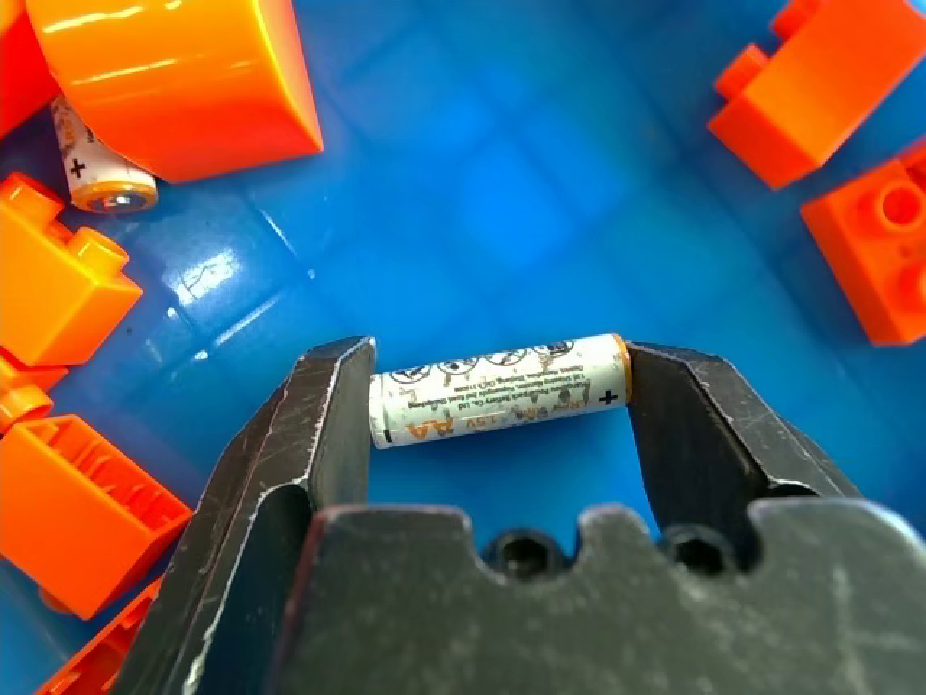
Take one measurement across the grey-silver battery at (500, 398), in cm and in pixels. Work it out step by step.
True size: about 1.4 cm
Endpoints: (493, 354), (505, 427)
Size in pixels = sqrt((505 - 493)^2 + (427 - 354)^2) = 74 px
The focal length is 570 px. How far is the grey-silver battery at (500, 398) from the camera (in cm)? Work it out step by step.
Distance = focal length * true size / size in pixels = 570 * 1.4 / 74 = 10.8 cm
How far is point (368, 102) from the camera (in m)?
0.117
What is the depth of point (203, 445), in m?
0.117
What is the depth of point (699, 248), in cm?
11.8
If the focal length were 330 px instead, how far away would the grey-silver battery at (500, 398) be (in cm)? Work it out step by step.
Distance = focal length * true size / size in pixels = 330 * 1.4 / 74 = 6.2 cm
